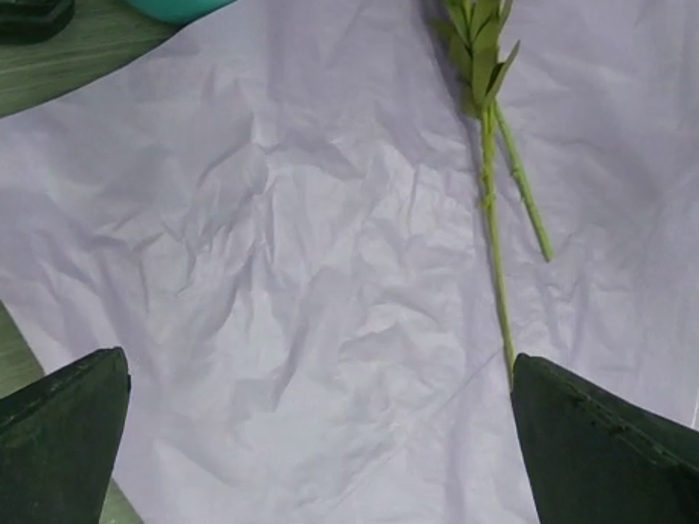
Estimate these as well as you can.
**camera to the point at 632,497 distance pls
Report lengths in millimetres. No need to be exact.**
90mm

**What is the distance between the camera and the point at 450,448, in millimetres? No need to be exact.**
403mm

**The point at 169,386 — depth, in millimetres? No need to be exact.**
347mm

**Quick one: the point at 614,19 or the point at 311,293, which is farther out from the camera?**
The point at 614,19

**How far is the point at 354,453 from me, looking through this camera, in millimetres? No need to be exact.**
381mm

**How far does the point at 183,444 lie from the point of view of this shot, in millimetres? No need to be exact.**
346mm

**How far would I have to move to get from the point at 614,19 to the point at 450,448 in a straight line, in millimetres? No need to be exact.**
343mm

